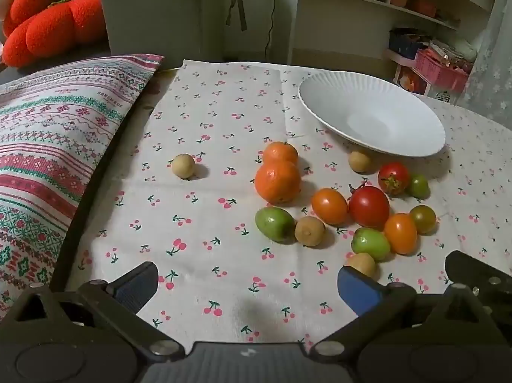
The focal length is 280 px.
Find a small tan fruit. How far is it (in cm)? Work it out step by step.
Location: (182, 166)
Endpoints: (183, 153), (183, 178)
Size in pixels = 178 − 153 = 25 px
Actual size ≈ 2.6 cm
Distance = focal length × actual size / size in pixels = 280 × 2.6 / 25 = 29.1 cm
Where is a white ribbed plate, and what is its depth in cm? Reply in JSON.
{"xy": [370, 110], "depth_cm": 38.0}
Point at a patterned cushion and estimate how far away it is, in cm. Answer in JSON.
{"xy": [50, 125], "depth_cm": 24.3}
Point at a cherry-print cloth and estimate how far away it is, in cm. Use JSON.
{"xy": [232, 285], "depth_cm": 21.3}
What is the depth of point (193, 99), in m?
0.40
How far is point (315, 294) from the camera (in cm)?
20.9
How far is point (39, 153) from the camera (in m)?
0.21
